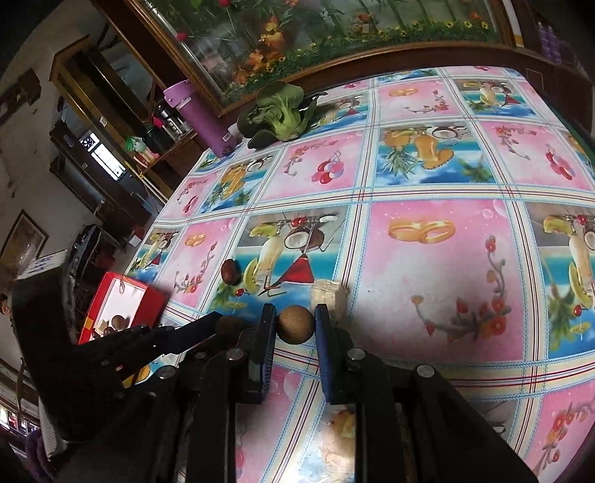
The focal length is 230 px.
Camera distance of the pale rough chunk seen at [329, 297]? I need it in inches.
5
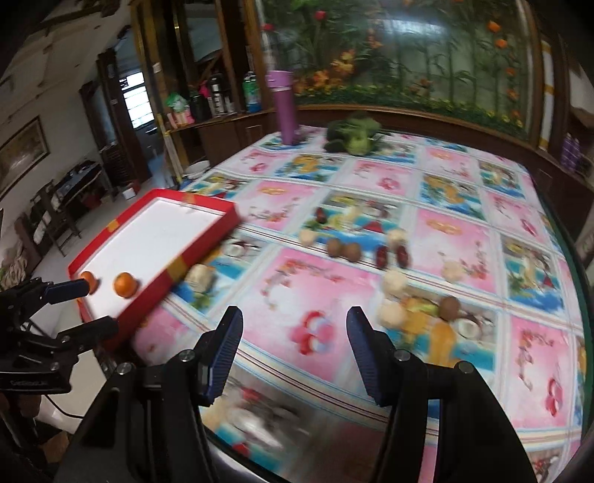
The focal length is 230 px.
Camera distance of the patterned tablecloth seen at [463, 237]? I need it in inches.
10
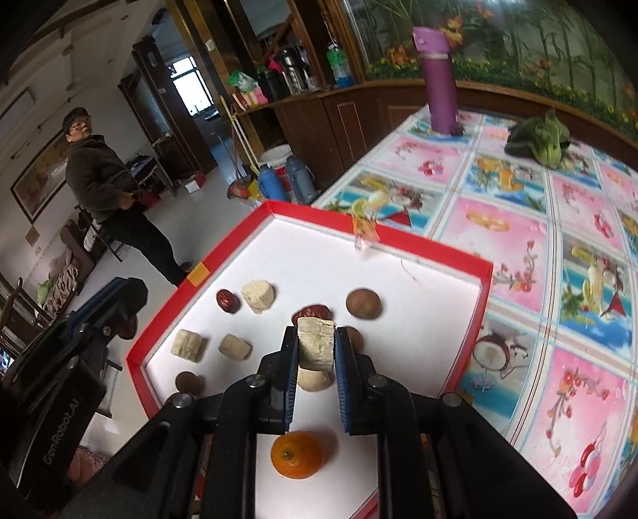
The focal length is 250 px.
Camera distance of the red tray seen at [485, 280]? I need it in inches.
6
